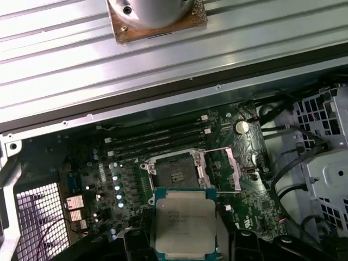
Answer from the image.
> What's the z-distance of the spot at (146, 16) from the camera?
329 millimeters
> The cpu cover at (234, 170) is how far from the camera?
327 millimeters
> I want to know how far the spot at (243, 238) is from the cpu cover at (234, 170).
228 millimeters
